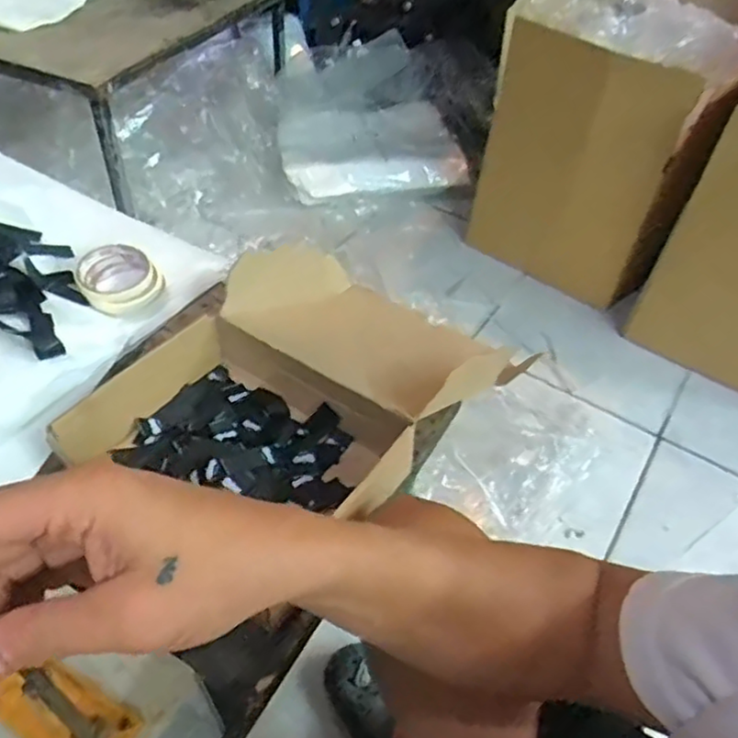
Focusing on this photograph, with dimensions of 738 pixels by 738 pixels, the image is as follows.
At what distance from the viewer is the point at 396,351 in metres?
0.924

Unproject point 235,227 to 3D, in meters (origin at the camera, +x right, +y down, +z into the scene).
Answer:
(-0.314, -0.333, 1.551)

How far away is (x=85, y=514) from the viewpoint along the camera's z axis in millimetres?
232

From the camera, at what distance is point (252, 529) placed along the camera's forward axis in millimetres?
273

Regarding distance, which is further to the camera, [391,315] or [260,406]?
[391,315]

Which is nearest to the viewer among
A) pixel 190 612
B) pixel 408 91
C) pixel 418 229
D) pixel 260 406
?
pixel 190 612

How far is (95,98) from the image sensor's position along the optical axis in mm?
1205

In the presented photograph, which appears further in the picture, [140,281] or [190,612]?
[140,281]

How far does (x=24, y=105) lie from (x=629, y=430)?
1618 mm

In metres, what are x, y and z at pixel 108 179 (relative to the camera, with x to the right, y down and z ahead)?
(-0.540, -0.393, 1.369)

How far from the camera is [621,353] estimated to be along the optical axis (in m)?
1.283

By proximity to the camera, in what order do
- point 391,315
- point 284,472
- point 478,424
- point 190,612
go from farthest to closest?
point 478,424
point 391,315
point 284,472
point 190,612

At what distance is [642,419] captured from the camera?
4.080ft

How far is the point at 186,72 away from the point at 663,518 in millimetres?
1454

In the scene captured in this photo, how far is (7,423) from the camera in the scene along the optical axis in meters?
0.598

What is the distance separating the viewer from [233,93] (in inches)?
56.83

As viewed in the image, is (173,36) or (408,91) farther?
(408,91)

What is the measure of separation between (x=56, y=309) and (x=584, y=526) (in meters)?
0.835

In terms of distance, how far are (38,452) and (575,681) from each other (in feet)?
1.628

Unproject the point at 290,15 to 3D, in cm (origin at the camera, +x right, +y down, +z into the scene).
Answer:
(-21.0, -94.5, 176.3)

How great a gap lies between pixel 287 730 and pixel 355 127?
4.571 feet

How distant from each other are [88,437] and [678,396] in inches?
41.01

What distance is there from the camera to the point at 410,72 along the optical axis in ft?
5.481
